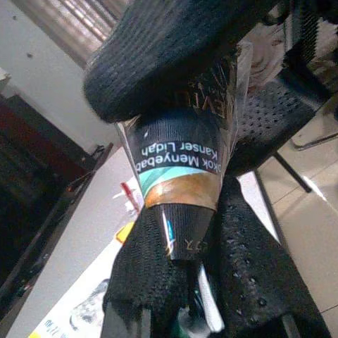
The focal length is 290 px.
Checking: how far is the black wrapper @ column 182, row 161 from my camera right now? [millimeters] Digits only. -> 64
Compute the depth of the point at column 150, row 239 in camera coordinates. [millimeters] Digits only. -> 63
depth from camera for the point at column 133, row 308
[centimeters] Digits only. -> 5.5
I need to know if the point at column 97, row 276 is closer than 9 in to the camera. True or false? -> False
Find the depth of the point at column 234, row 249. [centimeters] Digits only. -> 6.2
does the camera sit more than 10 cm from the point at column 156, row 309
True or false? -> False
